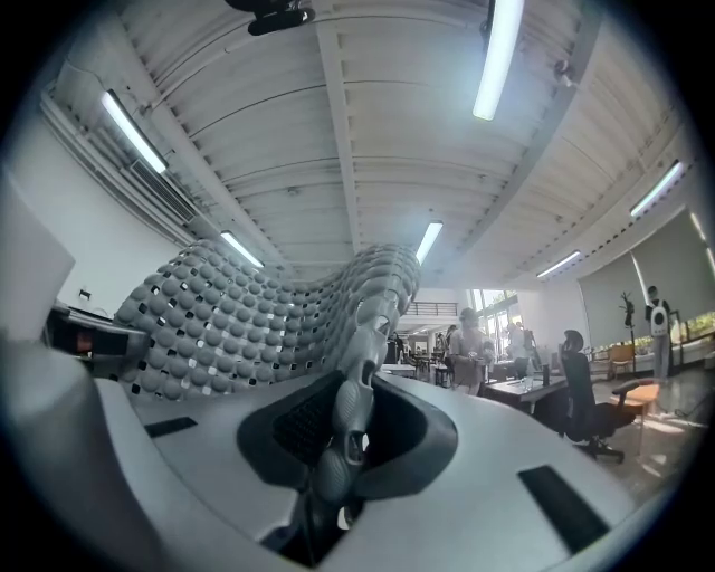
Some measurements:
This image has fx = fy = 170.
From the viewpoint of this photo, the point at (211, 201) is 1.46 meters away.
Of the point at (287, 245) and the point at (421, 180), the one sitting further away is the point at (287, 245).
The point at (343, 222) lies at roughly 1.87 meters from the camera.
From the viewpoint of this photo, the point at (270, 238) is 2.21 meters away.
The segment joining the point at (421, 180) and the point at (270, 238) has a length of 2.04 meters.
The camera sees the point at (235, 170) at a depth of 1.15 meters.
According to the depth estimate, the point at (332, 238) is 2.18 meters from the camera.
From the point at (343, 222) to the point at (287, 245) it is 1.01 meters.
